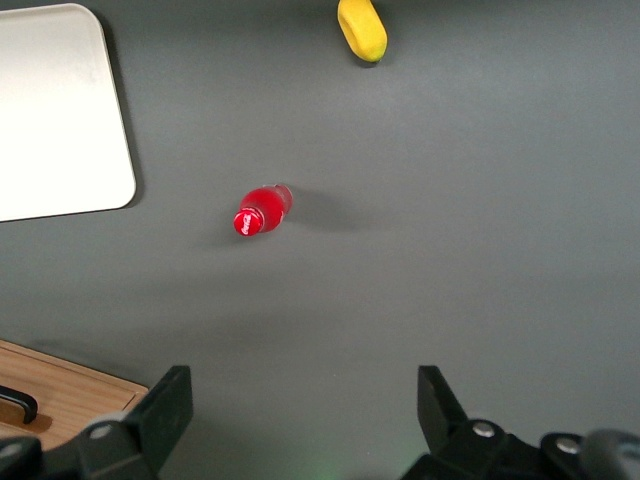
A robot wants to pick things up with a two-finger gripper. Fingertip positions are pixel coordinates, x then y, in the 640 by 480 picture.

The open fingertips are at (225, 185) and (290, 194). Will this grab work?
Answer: No

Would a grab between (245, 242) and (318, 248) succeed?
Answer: No

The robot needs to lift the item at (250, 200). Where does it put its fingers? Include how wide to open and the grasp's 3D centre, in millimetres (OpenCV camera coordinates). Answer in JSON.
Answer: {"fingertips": [[226, 198], [287, 227]], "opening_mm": 70, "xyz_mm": [-71, -29, 406]}

